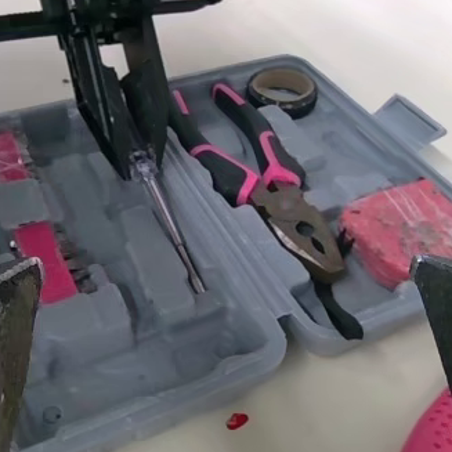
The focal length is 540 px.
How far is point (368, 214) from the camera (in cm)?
25.2
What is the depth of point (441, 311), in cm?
9.4
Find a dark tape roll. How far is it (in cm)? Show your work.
Pixel: (286, 104)
Opposite edges: (249, 79), (315, 98)
Size in the image = sqrt((315 - 249)^2 + (98 - 79)^2) = 69 px
Actual size ≈ 4.3 cm
Depth = focal length * actual size / size in the image = 540 * 4.3 / 69 = 33.7 cm
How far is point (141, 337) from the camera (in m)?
0.217
